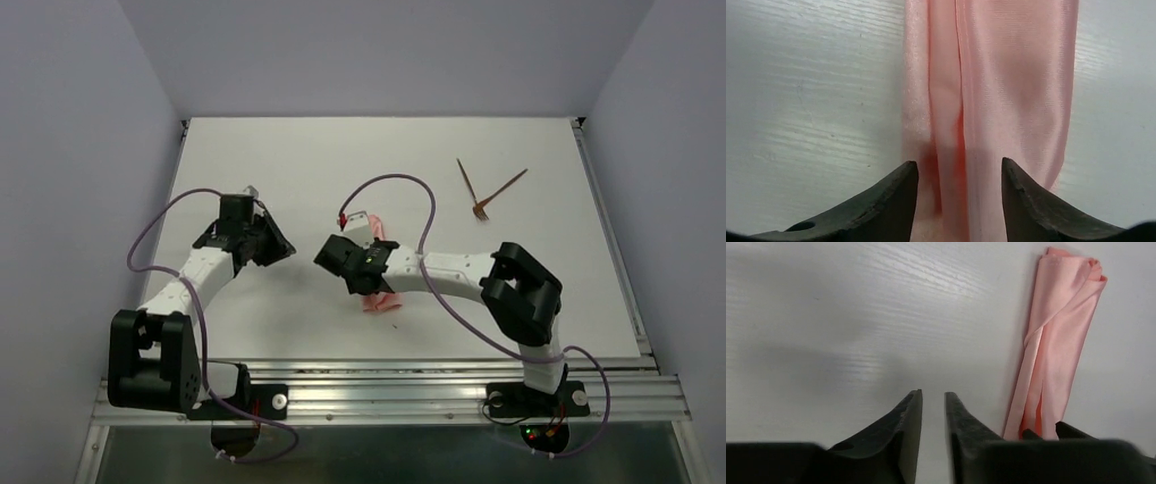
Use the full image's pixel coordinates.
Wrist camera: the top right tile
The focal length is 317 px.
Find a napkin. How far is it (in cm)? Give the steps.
Position in the image: (1000, 54)
Endpoints: (903, 113), (1070, 113)
Apparent span = 1070 − 903 = 167 px
Real span ≈ 9.3 cm
Distance from the camera = focal length × real span ÷ apparent span = 317 × 9.3 ÷ 167 = 17.7 cm
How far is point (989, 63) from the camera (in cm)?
15.8
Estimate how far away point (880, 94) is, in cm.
17.2
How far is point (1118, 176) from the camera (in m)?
0.207
